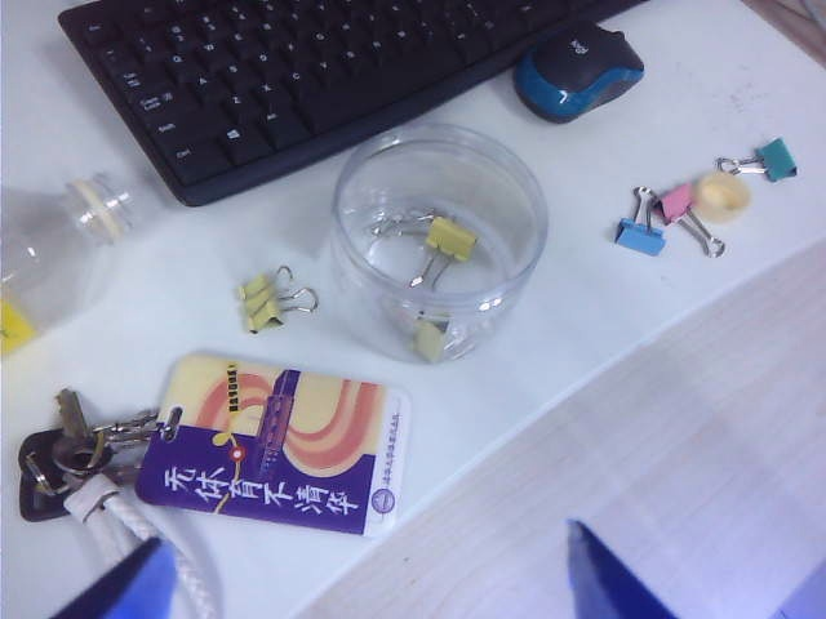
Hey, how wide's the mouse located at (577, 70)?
0.053 m

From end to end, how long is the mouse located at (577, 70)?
0.082 m

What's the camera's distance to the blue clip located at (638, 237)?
0.345 m

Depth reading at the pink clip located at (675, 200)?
0.360 m

